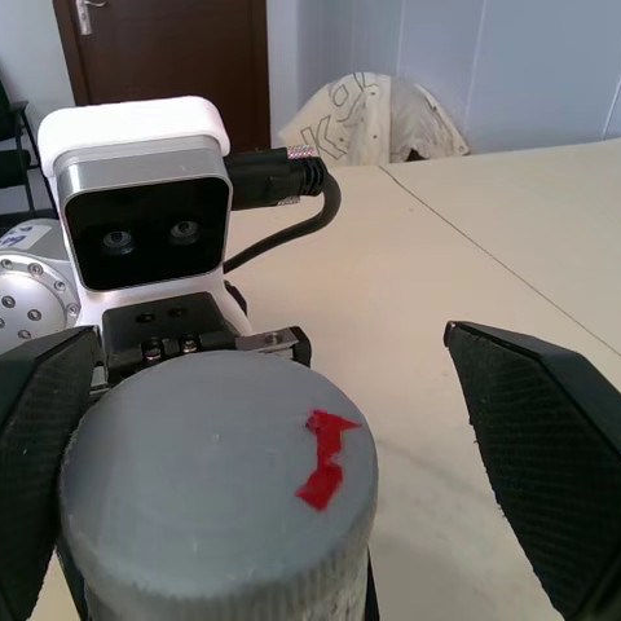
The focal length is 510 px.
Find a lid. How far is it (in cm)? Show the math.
Position in the image: (220, 479)
Endpoints: (61, 486), (378, 486)
Size in the image = 378 - 61 = 317 px
Physical size ≈ 4.5 cm
Distance from the camera = focal length × physical size / size in the image = 510 × 4.5 / 317 = 7.2 cm
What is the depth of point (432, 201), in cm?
59.1
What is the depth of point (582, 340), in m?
0.354
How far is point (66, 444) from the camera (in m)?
0.079
